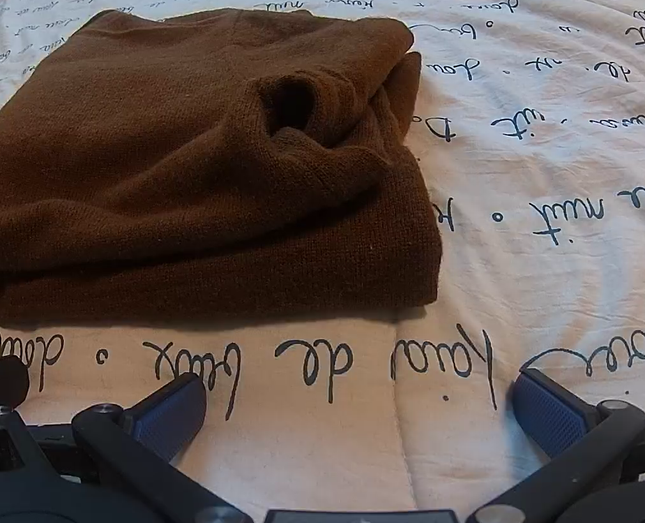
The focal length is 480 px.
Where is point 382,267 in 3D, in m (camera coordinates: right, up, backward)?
(0.018, -0.002, -0.140)

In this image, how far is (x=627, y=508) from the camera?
1.94 inches

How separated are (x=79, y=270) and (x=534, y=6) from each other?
36.7cm

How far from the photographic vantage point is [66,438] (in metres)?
0.08

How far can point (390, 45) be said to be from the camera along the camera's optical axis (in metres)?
0.20

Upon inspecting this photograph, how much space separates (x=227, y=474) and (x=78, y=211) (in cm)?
9.9

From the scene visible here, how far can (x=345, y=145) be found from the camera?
0.15m

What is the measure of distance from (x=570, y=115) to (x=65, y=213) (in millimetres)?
235

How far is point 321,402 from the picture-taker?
13.5 centimetres

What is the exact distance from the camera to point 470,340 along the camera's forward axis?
0.14 metres

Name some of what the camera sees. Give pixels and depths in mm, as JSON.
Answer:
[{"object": "brown knitted garment", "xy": [188, 165], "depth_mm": 147}]

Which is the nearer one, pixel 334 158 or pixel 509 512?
pixel 509 512

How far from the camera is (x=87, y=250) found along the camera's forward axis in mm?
144

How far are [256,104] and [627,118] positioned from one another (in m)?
0.19

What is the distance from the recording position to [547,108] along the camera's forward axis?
0.724ft

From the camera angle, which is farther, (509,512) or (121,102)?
(121,102)

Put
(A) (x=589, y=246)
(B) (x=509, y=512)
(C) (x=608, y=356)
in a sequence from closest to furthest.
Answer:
1. (B) (x=509, y=512)
2. (C) (x=608, y=356)
3. (A) (x=589, y=246)

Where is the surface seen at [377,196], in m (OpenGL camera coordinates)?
(0.016, 0.019, -0.142)
